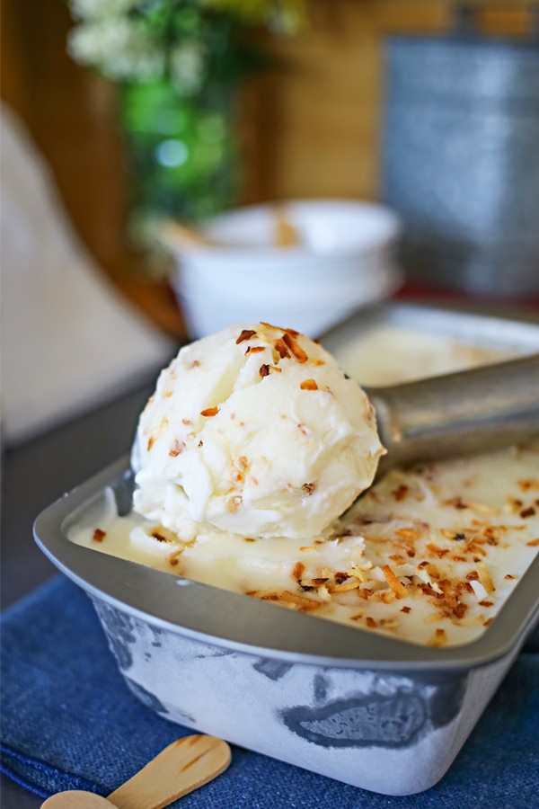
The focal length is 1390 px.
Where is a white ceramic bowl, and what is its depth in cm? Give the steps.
Position in the image: (291, 271)
Edges: (172, 284), (395, 248)
Size in the image = √((395 - 172)² + (284 - 248)²) = 226 px
Real size ≈ 9.5 cm
Distance from the camera = focal length × real size / size in the image = 1390 × 9.5 / 226 = 58.4 cm
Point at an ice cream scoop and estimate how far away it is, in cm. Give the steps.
Position in the image: (253, 438)
Edges: (133, 461), (374, 414)
Size in the image = √((374 - 133)² + (461 - 414)²) = 246 px
Real size ≈ 7.1 cm
Distance from the camera = focal length × real size / size in the image = 1390 × 7.1 / 246 = 40.1 cm
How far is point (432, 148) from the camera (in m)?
0.651
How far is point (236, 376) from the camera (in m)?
0.408
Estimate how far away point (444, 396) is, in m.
0.444
